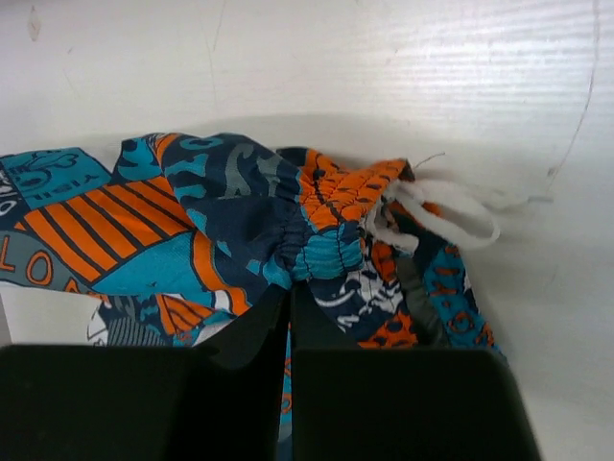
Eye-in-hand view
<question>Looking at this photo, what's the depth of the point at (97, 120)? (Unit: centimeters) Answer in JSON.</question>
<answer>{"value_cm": 38.0}</answer>
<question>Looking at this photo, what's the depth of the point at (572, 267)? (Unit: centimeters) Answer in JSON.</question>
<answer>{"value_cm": 20.6}</answer>
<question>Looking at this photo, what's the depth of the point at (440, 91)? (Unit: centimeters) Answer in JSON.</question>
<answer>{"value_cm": 21.8}</answer>
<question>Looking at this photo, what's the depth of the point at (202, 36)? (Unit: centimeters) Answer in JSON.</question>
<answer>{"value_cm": 29.2}</answer>
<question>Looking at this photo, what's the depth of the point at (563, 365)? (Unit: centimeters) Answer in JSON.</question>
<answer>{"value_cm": 21.9}</answer>
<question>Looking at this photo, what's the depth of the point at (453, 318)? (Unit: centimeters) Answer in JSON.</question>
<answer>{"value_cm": 21.1}</answer>
